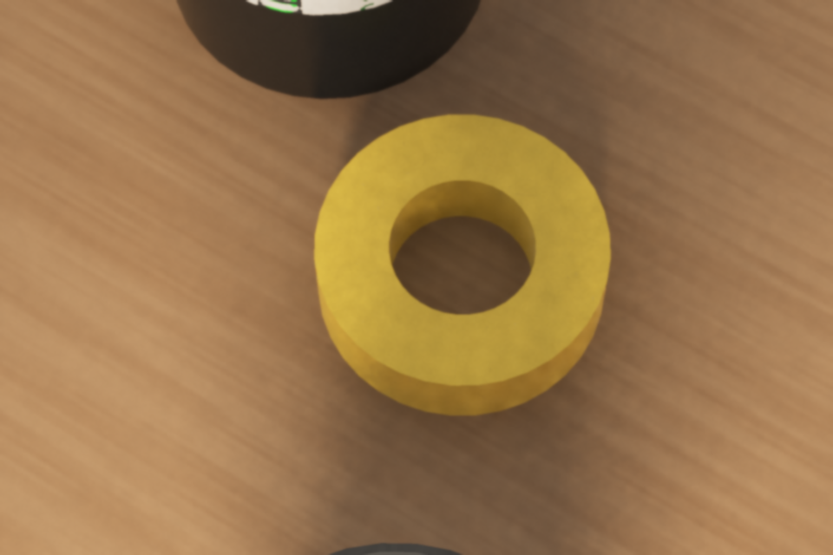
Q1. teleop here, will the roll of tape at (487,188) fit between the pads at 4 cm open? Reply YES or NO.
A1. NO.

Q2. Tell me the distance from the camera to the roll of tape at (487,188). Use cm. A rough figure will do. Reply in plain English.
A2. Depth: 51 cm.

